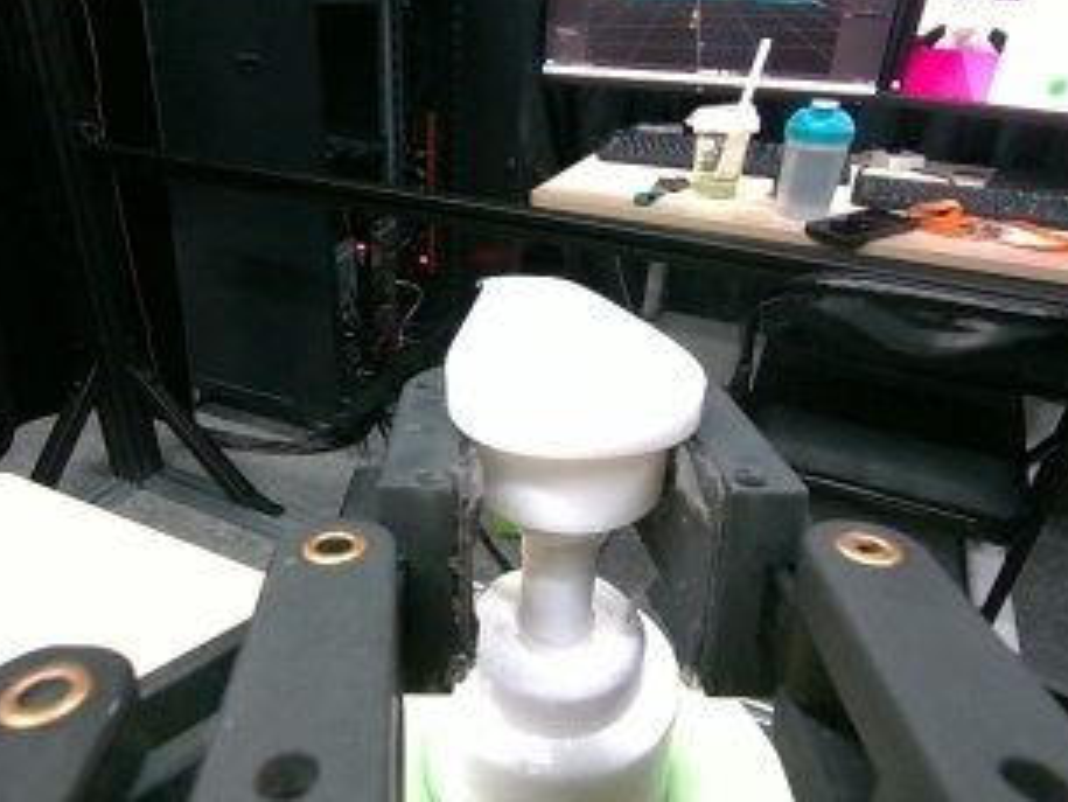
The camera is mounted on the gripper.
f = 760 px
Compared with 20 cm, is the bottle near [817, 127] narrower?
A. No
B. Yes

B.

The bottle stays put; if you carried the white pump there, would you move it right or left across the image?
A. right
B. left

A.

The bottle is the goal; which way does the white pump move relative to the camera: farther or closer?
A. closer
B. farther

B.

